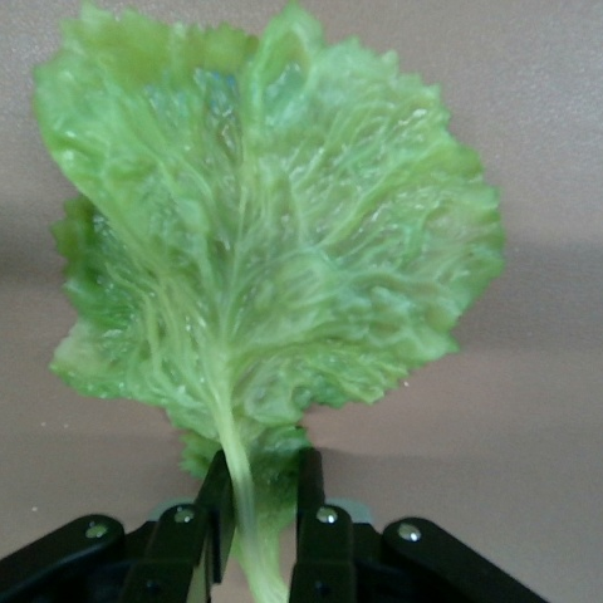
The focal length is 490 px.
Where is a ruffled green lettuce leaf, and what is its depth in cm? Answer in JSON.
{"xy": [261, 251], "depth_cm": 12.2}
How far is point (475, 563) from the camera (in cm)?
9.9
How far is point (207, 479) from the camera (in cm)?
13.7
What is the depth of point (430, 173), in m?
0.126
